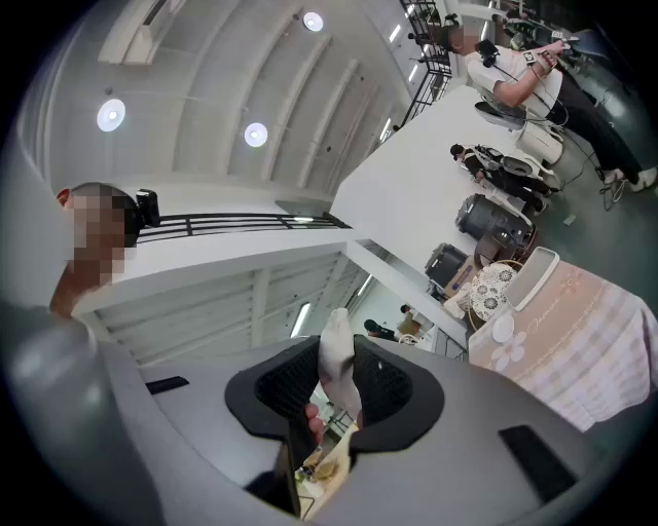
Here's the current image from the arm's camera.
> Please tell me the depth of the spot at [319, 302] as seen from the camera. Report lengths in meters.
about 3.67 meters
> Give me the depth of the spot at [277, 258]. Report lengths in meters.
about 1.51 meters
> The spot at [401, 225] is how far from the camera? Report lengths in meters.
about 2.68 meters
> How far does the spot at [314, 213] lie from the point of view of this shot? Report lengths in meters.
about 4.68 meters
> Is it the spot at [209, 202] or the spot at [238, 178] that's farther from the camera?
the spot at [238, 178]
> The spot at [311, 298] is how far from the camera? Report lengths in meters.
about 3.24 meters
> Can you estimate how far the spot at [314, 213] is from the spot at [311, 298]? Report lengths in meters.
about 2.71 meters
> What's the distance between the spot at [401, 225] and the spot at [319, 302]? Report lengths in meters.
about 2.50 meters
